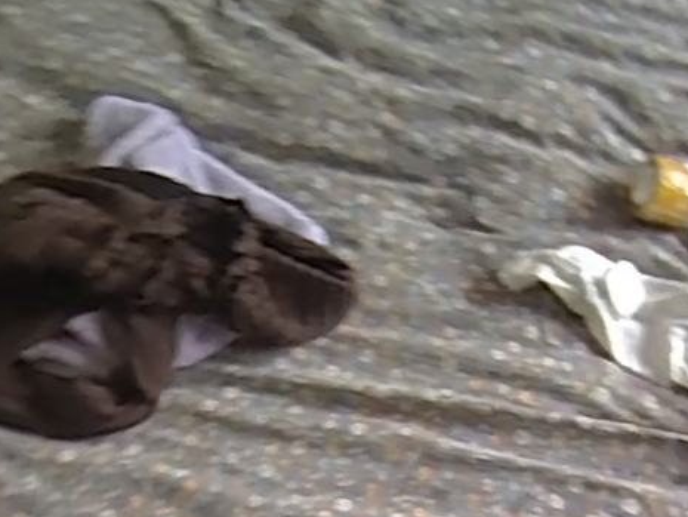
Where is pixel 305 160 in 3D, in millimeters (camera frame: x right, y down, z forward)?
(-39, -100, 1021)

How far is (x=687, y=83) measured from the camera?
1024mm

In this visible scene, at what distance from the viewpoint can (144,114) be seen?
3.337 feet

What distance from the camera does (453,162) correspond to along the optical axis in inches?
39.60

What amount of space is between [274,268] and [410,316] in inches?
5.45

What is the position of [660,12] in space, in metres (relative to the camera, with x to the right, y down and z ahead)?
(0.351, -0.271, 1.080)

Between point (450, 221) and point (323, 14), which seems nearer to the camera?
point (450, 221)

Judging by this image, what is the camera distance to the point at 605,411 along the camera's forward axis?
85.9cm

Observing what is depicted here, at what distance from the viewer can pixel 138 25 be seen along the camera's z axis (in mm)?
1119

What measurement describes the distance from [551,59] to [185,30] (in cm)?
40.5

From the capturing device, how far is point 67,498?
2.715 feet

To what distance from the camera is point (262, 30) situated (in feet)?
3.633

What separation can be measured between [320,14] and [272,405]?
1.537 ft

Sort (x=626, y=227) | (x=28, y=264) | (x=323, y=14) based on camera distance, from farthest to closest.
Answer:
(x=323, y=14) → (x=626, y=227) → (x=28, y=264)

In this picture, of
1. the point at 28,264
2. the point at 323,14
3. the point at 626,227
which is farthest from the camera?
the point at 323,14

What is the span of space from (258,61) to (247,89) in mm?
37

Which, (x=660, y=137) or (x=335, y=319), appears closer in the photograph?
(x=335, y=319)

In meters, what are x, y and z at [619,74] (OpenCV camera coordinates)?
(0.292, -0.194, 1.033)

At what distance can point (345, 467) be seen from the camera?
839 mm

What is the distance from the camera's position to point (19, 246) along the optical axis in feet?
2.812

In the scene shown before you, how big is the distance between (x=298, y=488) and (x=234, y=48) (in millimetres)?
502

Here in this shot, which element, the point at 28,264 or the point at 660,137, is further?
the point at 660,137

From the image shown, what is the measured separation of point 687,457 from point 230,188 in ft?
1.657
